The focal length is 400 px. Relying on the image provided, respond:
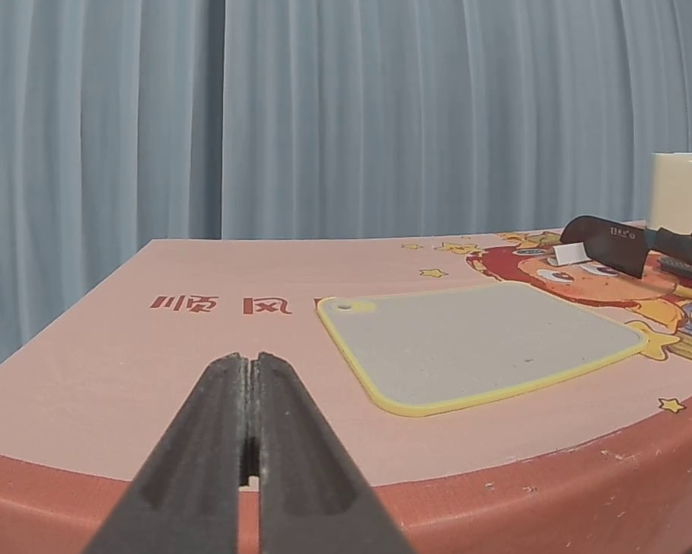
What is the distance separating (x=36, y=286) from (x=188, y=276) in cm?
101.7

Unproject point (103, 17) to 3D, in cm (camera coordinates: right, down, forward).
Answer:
(-72.4, -77.6, 87.4)

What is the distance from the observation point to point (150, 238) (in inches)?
43.51

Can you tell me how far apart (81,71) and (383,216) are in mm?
1065

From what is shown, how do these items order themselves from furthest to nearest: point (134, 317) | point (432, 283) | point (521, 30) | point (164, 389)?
point (521, 30) → point (432, 283) → point (134, 317) → point (164, 389)

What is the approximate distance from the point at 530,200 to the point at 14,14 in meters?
1.92

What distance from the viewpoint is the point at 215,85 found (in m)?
1.02

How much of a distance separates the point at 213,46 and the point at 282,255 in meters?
0.79

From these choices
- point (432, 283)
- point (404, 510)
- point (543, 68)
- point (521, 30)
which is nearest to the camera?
point (404, 510)

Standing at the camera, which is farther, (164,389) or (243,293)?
(243,293)

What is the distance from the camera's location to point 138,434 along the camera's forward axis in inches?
7.86

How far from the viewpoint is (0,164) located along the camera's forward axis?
0.94 m

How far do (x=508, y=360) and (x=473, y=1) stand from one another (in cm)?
129.0

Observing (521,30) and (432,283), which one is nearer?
(432,283)

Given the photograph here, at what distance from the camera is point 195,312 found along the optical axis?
37.0 centimetres

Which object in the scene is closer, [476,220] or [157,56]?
[157,56]

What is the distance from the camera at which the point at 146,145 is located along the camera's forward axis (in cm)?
102.2

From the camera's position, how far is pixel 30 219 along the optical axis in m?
1.01

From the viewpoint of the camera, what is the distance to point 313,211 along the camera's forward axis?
122.8 cm

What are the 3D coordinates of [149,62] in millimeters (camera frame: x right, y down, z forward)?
(-566, -622, 948)

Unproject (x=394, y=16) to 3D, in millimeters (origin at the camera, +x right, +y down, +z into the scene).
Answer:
(196, -799, 1096)

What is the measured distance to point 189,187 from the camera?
1.06 meters

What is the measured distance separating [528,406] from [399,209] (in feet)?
3.47
